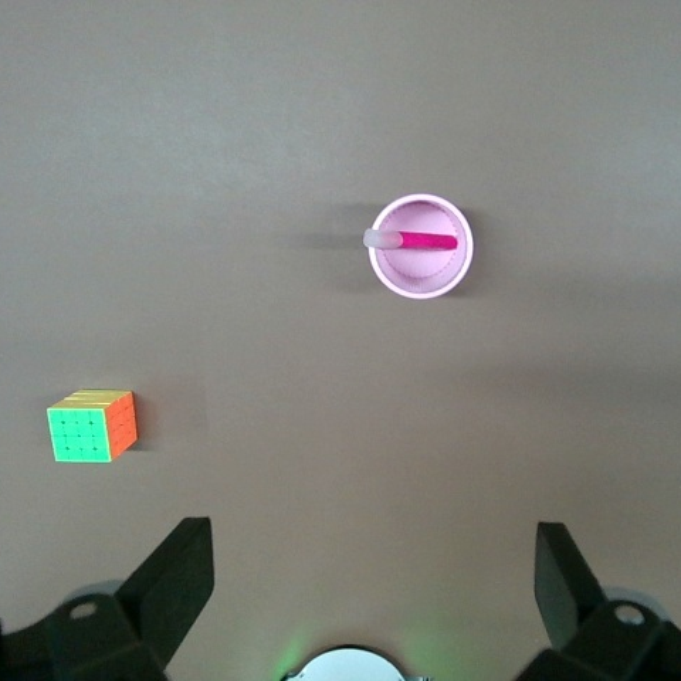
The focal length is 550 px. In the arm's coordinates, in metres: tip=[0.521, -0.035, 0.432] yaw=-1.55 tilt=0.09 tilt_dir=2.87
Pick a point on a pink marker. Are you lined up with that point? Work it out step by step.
Pink marker: pixel (383, 240)
Spot straight below the gripper: (409, 332)
Gap right in the picture ≈ -0.017 m
Gap up in the picture ≈ 0.096 m
Picture right, in the arm's axes = (cos(yaw), sin(yaw)) = (cos(-1.55), sin(-1.55)) = (0.021, -1.000)
Picture up, in the arm's axes = (-sin(yaw), cos(yaw)) = (1.000, 0.021)
Move = gap right × picture right + gap up × picture up = -0.017 × (0.021, -1.000) + 0.096 × (1.000, 0.021) = (0.096, 0.019) m
Target = tip + move = (0.521, -0.035) + (0.096, 0.019) = (0.617, -0.016) m
Distance to move = √(0.096² + 0.019²) = 0.098 m
Lined up (within 0.02 m)? 0.098 ≥ 0.02, so no
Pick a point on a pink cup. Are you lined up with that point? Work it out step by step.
Pink cup: pixel (419, 270)
Spot straight below the gripper: (409, 332)
Gap right in the picture ≈ 0.011 m
Gap up in the picture ≈ 0.067 m
Picture right, in the arm's axes = (cos(yaw), sin(yaw)) = (cos(-1.55), sin(-1.55)) = (0.021, -1.000)
Picture up, in the arm's axes = (-sin(yaw), cos(yaw)) = (1.000, 0.021)
Move = gap right × picture right + gap up × picture up = 0.011 × (0.021, -1.000) + 0.067 × (1.000, 0.021) = (0.067, -0.010) m
Target = tip + move = (0.521, -0.035) + (0.067, -0.010) = (0.588, -0.045) m
Distance to move = √(0.067² + (-0.010)²) = 0.068 m
Lined up (within 0.02 m)? 0.068 ≥ 0.02, so no
